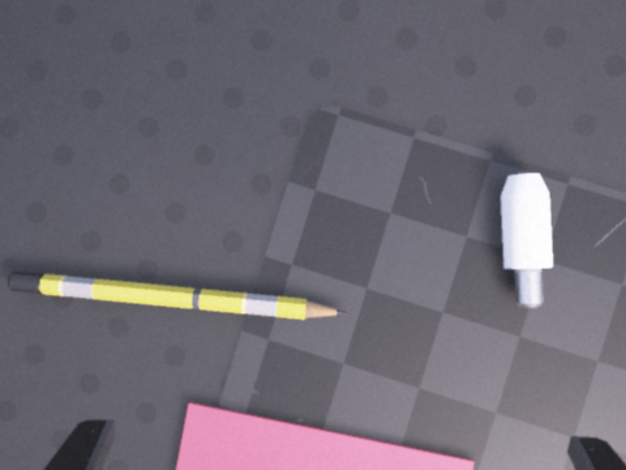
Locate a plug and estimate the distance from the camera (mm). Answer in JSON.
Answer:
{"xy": [527, 235], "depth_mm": 224}

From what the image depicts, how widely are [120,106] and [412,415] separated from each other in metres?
0.16

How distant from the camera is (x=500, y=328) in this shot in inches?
9.44

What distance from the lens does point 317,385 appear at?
24.2 cm

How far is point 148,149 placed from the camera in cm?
24.6

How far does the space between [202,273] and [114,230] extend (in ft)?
0.12

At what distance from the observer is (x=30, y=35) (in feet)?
0.81

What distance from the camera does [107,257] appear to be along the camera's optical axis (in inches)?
9.69

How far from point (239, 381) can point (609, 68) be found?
181 millimetres

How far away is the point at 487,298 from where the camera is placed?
240 mm

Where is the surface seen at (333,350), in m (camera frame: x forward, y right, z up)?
(0.242, 0.008, -0.043)

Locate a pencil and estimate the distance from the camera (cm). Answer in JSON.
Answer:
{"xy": [168, 295], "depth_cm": 23.7}

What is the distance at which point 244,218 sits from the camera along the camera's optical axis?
0.24 meters

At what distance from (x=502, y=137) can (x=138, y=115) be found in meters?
0.14

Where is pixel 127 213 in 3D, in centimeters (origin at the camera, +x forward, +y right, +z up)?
(24.6, -7.1, 0.8)

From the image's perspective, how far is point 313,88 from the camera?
0.24 meters
